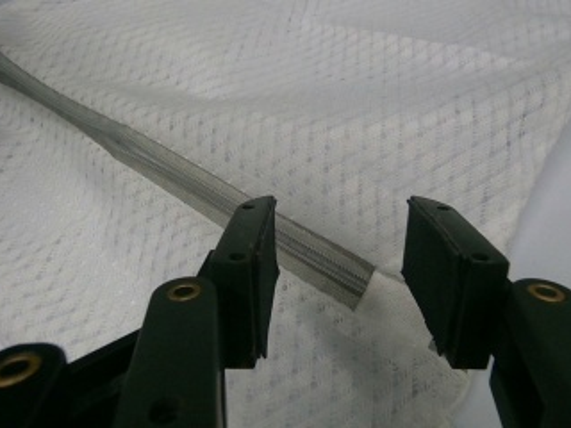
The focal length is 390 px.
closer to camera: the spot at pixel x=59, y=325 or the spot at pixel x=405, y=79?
the spot at pixel x=59, y=325
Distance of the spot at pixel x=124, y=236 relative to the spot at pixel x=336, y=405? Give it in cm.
approximately 9.6 cm
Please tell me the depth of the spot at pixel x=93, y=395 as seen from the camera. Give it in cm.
approximately 6.3 cm
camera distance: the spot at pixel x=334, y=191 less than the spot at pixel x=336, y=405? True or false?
false
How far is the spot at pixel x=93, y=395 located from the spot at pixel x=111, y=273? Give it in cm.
approximately 8.3 cm
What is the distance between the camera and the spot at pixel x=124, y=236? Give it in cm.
approximately 14.8 cm
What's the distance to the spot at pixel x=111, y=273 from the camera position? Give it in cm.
approximately 13.9 cm
